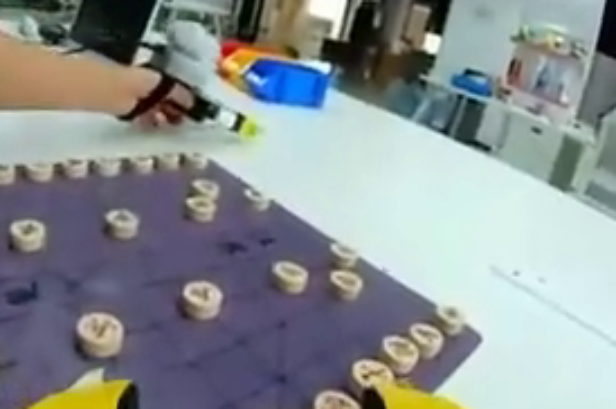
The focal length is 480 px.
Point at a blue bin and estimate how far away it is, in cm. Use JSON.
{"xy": [275, 79], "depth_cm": 98.8}
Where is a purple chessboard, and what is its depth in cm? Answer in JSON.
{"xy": [241, 367], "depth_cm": 26.4}
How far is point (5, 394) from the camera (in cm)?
19.8
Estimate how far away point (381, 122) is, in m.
1.074
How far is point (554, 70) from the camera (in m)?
3.211
